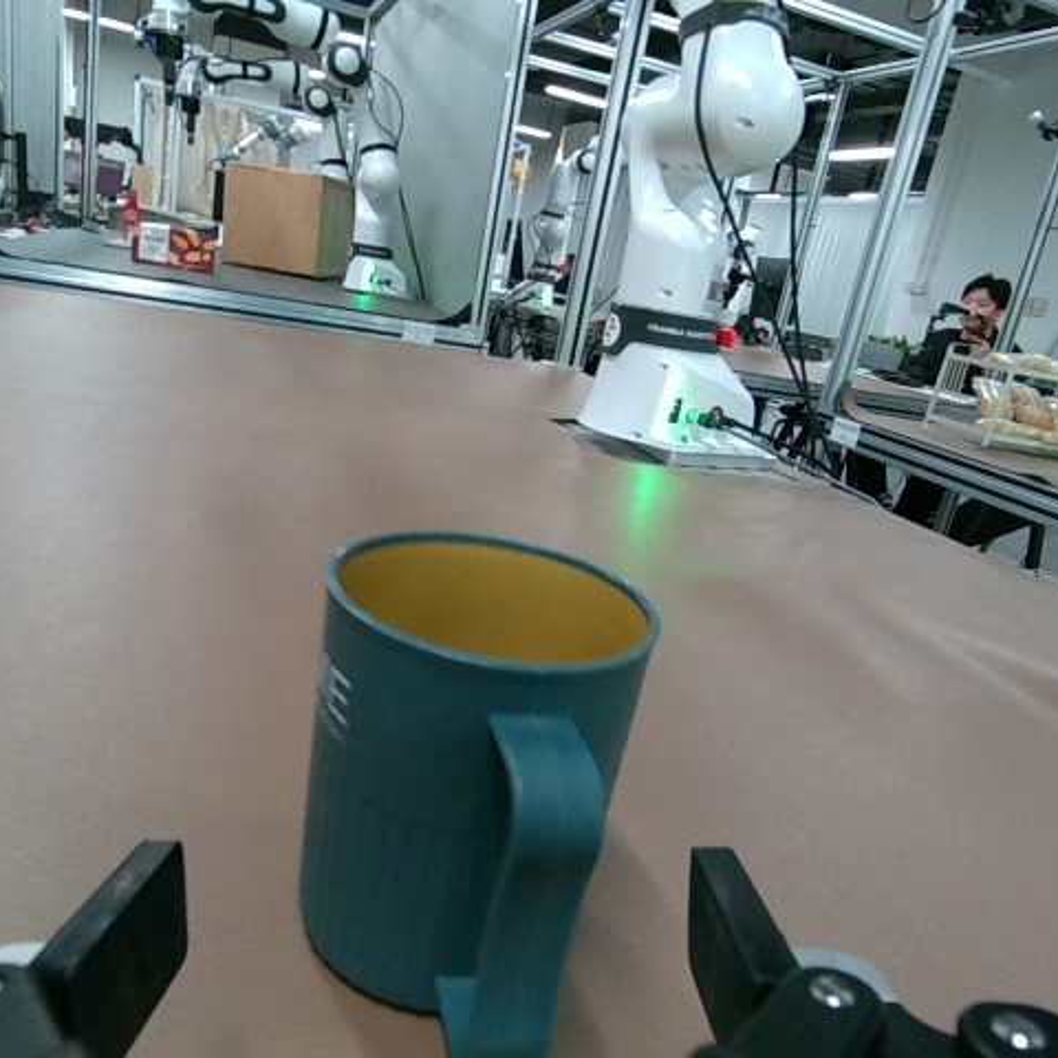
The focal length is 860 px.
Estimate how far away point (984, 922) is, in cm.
26.3
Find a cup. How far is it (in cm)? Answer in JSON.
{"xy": [483, 660], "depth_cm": 16.5}
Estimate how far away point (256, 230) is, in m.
2.721
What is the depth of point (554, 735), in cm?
16.4
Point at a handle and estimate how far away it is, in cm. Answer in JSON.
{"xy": [499, 1012], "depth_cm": 16.9}
